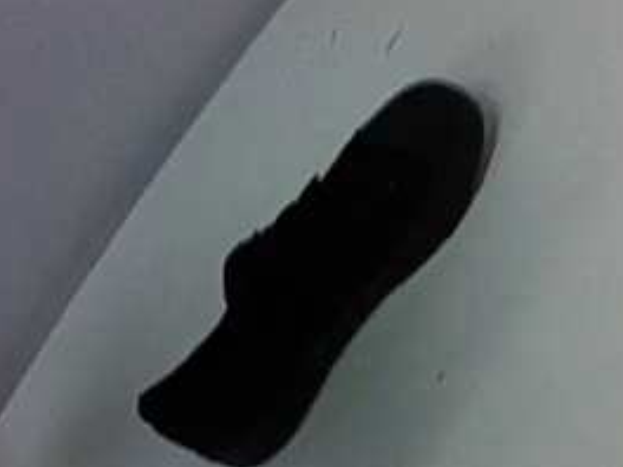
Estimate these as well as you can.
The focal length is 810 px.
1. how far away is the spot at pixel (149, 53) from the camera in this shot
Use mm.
647 mm
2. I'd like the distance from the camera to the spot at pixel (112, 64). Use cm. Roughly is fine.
63 cm
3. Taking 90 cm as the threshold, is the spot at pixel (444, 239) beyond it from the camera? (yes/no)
No
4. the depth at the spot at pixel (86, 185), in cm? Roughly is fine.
65 cm
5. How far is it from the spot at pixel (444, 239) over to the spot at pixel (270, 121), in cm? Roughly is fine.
21 cm
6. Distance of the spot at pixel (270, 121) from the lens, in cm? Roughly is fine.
60 cm
